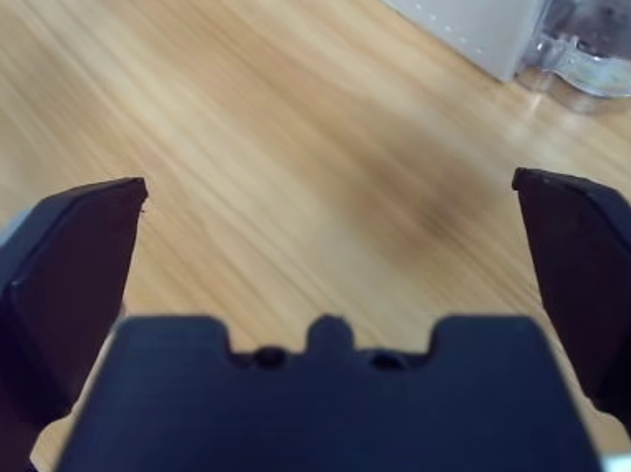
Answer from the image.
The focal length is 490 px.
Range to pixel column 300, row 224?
314 millimetres.
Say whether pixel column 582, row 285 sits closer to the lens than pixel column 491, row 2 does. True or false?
True.
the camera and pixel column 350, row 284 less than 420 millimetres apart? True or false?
True.
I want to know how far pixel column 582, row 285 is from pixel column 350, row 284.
214 millimetres.
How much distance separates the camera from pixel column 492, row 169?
293 millimetres.
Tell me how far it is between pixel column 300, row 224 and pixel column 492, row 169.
123 millimetres.
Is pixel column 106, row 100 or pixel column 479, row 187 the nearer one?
Pixel column 479, row 187.
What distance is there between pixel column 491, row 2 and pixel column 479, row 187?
105 millimetres.
